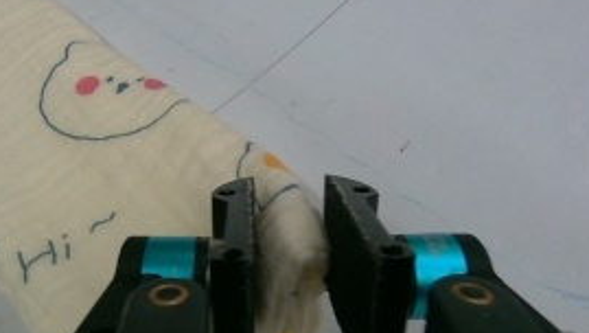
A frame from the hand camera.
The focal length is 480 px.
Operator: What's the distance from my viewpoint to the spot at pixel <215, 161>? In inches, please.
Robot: 4.2
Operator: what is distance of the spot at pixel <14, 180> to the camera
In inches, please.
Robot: 4.6
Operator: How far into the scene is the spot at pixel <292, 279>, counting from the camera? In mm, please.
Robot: 89
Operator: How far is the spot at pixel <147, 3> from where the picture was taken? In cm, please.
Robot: 19.2
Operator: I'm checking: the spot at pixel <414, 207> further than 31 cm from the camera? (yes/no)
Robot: no
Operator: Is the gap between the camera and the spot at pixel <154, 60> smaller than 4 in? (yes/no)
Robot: no
